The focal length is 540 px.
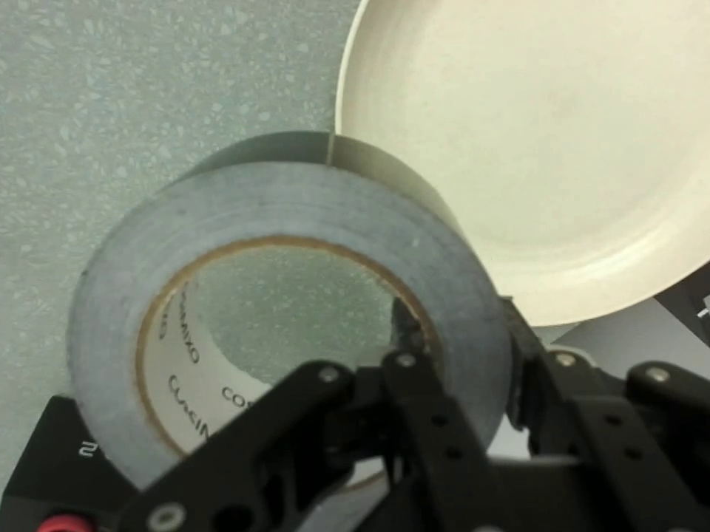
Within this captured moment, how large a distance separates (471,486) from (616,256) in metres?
0.307

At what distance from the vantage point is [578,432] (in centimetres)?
10.0

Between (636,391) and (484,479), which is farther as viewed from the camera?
(636,391)

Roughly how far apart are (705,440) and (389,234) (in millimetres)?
81

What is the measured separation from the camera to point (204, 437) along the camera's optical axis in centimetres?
17.3

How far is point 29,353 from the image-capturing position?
1.120 feet

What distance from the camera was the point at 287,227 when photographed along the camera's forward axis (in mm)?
135

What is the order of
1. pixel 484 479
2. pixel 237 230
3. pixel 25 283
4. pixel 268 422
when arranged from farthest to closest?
pixel 25 283, pixel 237 230, pixel 268 422, pixel 484 479

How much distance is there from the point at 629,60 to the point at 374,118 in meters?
0.140

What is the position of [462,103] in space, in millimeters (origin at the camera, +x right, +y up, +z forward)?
(57, 86, 289)

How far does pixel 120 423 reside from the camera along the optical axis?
152mm

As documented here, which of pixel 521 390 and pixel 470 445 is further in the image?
pixel 521 390

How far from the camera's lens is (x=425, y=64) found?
276 millimetres

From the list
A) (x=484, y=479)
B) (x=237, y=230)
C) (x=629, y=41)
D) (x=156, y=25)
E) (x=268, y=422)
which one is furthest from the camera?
(x=629, y=41)

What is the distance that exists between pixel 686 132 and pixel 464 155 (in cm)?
12.9

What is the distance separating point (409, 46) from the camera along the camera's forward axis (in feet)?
0.882

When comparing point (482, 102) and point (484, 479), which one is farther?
point (482, 102)

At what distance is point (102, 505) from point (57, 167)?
0.196m

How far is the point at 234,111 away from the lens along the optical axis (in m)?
0.280

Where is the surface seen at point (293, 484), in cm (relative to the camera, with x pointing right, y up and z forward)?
(-1.3, -4.5, 11.2)

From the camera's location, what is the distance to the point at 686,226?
33.1cm

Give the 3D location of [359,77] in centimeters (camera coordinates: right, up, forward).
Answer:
(0.2, 9.1, 26.1)

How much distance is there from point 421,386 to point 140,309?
76mm
